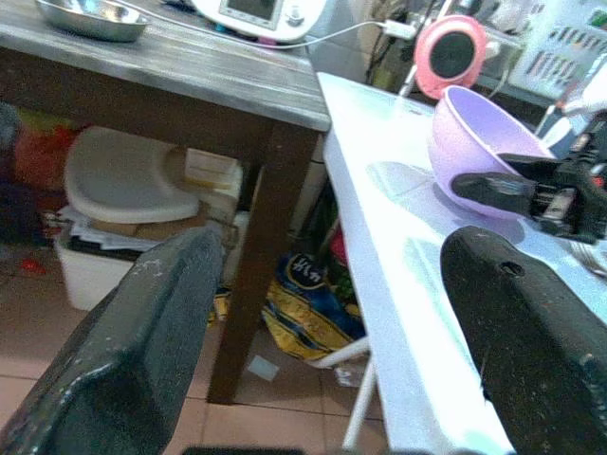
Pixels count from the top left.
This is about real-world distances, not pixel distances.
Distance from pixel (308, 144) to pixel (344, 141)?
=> My estimate is 7.8 cm.
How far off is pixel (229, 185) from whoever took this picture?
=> Maybe 106.4 cm.
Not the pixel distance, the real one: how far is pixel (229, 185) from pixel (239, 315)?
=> About 46.3 cm apart.
